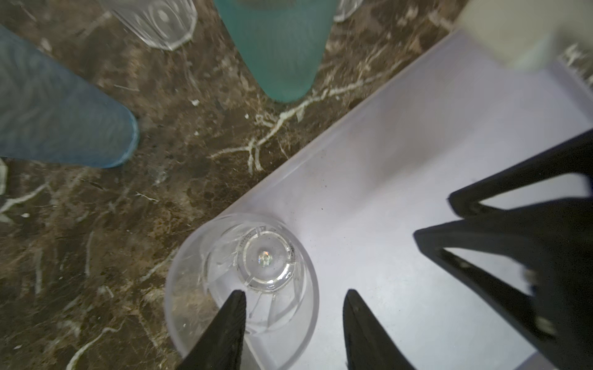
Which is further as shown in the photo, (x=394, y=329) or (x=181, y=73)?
(x=181, y=73)

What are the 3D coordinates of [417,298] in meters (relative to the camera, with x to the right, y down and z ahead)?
(0.114, 0.098, 0.192)

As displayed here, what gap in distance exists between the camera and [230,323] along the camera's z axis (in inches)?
2.90

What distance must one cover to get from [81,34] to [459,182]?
42.6cm

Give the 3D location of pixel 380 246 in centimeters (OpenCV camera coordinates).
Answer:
(8.2, 5.4, 19.7)

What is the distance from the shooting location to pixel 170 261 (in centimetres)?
20.7

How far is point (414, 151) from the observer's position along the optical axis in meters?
0.203

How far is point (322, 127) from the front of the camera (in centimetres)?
21.2

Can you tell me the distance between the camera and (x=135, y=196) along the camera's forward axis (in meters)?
0.213

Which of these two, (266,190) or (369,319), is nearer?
(369,319)

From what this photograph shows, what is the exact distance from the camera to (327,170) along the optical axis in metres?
0.205

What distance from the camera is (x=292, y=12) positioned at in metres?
0.102

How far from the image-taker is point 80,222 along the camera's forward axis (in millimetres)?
213

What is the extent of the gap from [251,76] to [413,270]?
24.1 centimetres

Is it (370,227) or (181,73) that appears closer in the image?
(370,227)

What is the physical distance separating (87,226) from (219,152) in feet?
0.501

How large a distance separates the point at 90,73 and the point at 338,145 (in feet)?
0.914
